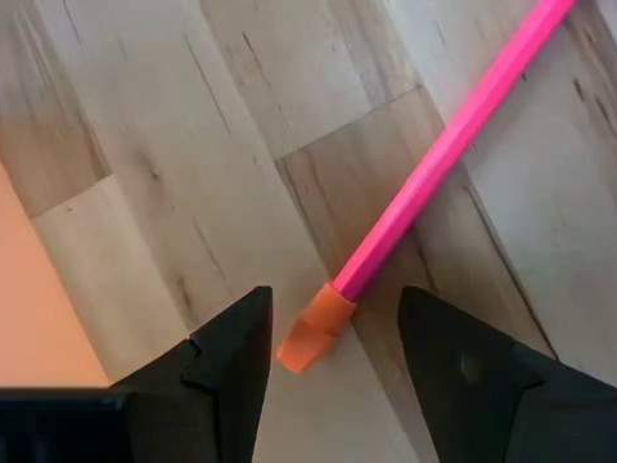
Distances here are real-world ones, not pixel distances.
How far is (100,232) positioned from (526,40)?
11.8 centimetres

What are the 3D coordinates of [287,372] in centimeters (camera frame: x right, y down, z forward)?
(-0.6, 3.8, 11.1)

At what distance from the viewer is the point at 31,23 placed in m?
0.118

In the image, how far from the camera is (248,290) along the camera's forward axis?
0.111 meters

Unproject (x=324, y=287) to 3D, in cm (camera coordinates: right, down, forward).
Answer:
(0.4, 1.4, 10.3)

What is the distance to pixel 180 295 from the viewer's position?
0.114 meters

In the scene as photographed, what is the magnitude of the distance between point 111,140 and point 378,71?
0.246 feet

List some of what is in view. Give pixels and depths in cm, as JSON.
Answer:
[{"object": "thin pink pencil", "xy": [438, 162], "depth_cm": 9.6}]

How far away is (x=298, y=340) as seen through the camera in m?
0.103

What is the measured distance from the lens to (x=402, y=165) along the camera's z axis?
0.341 ft

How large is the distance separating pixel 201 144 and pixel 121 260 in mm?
40

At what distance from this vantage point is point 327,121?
0.106 meters

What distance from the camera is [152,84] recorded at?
113mm

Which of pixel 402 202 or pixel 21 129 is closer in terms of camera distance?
pixel 402 202

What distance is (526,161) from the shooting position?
0.100 meters
